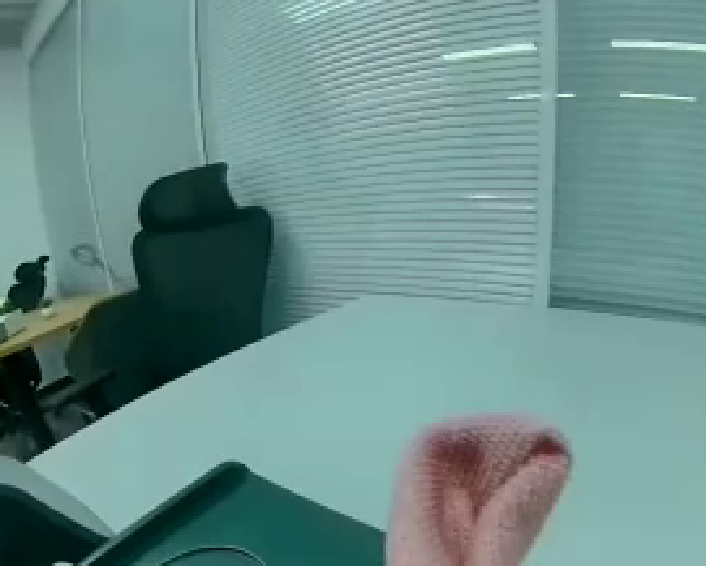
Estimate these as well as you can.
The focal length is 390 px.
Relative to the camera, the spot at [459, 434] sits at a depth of 9.1 centimetres.
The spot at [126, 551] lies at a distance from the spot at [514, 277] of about 78.8 centimetres.
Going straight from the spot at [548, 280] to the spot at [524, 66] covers 42.8 centimetres.
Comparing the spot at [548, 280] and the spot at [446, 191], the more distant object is the spot at [446, 191].
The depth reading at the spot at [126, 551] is 17.9 centimetres.
